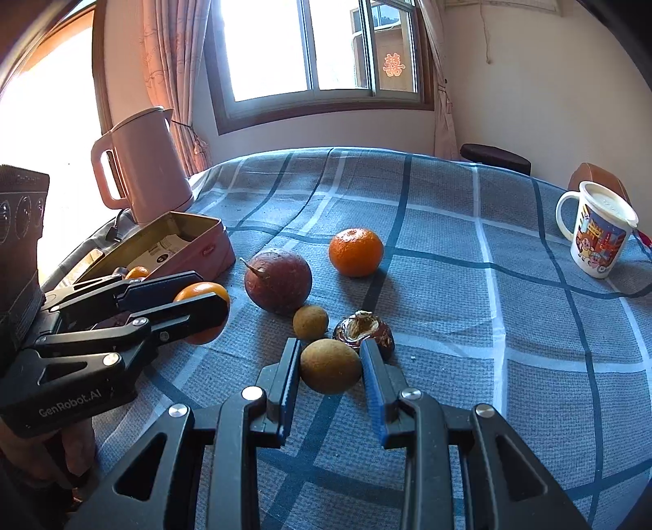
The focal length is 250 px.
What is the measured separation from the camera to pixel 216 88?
0.825 m

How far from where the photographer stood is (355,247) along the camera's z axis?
0.205 metres

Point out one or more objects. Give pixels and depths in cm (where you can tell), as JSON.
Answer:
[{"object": "mandarin", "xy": [355, 252], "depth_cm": 20.5}, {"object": "blue checked cloth", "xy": [448, 326], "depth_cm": 16.8}, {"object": "purple passion fruit", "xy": [278, 281], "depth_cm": 16.9}, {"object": "printed white mug", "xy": [597, 235]}, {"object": "dark water chestnut", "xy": [364, 332]}, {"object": "tan longan", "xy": [330, 367], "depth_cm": 10.2}]

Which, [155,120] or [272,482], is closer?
[272,482]

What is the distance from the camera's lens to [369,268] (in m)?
0.209

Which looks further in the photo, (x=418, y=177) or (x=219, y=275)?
(x=418, y=177)

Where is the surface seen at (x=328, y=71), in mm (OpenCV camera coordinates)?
(-3, -1328, 1179)

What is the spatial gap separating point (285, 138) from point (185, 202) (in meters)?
0.979

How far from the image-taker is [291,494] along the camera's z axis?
0.094 metres

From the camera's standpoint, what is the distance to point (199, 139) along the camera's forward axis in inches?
33.44

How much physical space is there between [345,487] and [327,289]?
154mm

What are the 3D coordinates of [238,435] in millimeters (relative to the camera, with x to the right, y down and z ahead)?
(-26, 44, 58)

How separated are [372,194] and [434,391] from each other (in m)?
0.277

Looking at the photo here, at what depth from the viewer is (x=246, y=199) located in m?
0.389

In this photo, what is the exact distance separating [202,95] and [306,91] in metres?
0.616

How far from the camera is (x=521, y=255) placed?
8.79 inches

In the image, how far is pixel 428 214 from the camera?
0.297m

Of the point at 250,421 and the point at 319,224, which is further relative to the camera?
the point at 319,224
